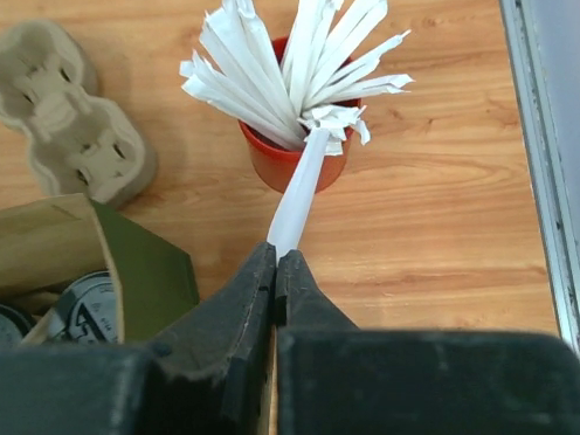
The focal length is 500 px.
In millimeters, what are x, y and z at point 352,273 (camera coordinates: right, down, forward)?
(66, 58, 528)

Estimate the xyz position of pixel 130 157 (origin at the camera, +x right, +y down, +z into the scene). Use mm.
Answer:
(-162, -62, 510)

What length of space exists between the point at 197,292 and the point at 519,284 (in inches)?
13.21

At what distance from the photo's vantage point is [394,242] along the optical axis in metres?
0.533

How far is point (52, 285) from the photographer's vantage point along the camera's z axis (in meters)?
0.466

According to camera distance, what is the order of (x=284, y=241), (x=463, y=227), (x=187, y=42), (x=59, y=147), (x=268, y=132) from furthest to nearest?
(x=187, y=42), (x=463, y=227), (x=59, y=147), (x=268, y=132), (x=284, y=241)

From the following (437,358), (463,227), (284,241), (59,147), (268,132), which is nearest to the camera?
(437,358)

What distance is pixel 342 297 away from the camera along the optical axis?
524mm

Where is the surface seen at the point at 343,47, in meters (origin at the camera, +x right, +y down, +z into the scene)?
(0.043, -0.137, 0.396)

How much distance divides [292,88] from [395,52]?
0.677 feet

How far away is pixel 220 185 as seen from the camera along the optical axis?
54.7cm

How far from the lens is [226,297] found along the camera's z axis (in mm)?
100

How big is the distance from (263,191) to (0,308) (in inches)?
10.48

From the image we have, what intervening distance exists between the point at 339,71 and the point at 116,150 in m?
0.253

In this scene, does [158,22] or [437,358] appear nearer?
[437,358]

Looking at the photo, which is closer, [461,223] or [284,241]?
[284,241]

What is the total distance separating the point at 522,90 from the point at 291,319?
1.893 feet

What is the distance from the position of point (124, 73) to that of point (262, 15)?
174 mm

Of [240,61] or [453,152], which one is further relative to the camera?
[453,152]

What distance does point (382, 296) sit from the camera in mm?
524

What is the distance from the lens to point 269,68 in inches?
15.83

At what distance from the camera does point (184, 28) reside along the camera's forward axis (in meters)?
0.580

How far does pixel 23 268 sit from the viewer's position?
0.392 m
